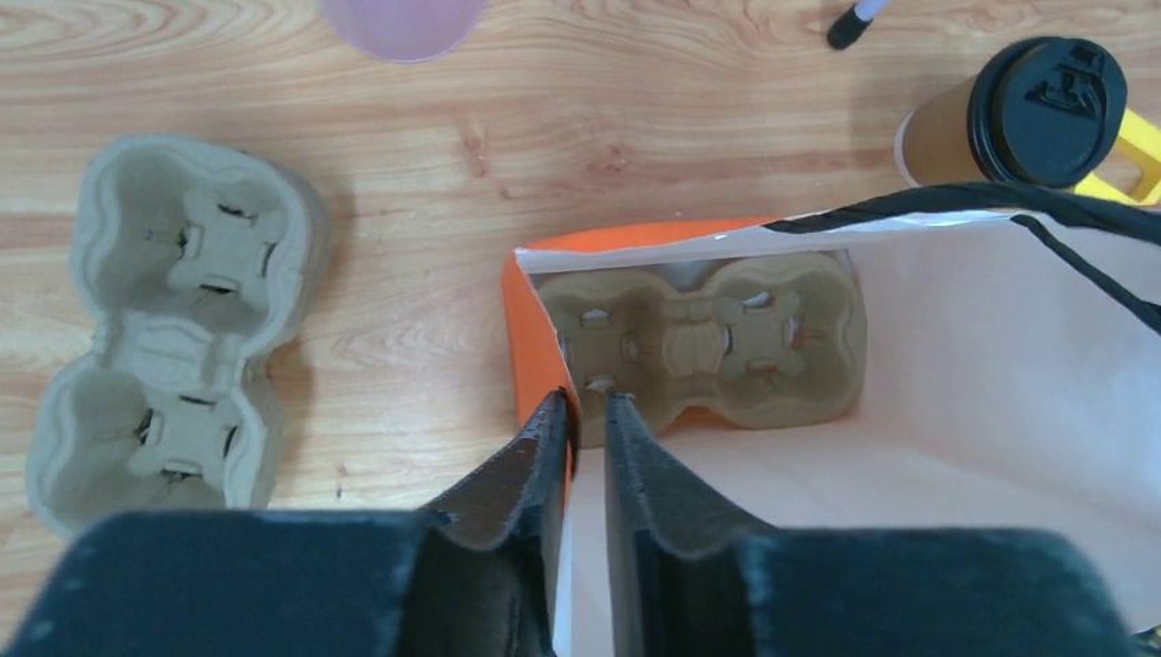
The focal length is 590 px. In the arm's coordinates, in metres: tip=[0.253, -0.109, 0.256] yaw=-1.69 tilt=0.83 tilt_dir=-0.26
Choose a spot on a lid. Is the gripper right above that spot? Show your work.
Lid: pixel (1046, 110)
Going straight down, the gripper lands at: (530, 334)
Error right in the picture ≈ 0.280 m
Error up in the picture ≈ 0.133 m
Picture right, in the arm's axes = (cos(yaw), sin(yaw)) = (cos(-1.69), sin(-1.69)) = (-0.119, -0.993)
Picture up, in the arm's axes = (-sin(yaw), cos(yaw)) = (0.993, -0.119)
Move = error right × picture right + error up × picture up = 0.280 × (-0.119, -0.993) + 0.133 × (0.993, -0.119) = (0.099, -0.294) m
Goal = tip + move = (0.253, -0.109) + (0.099, -0.294) = (0.352, -0.403) m
Distance to move = √(0.099² + (-0.294)²) = 0.310 m
Lined up (within 0.02 m)? 0.310 ≥ 0.02, so no
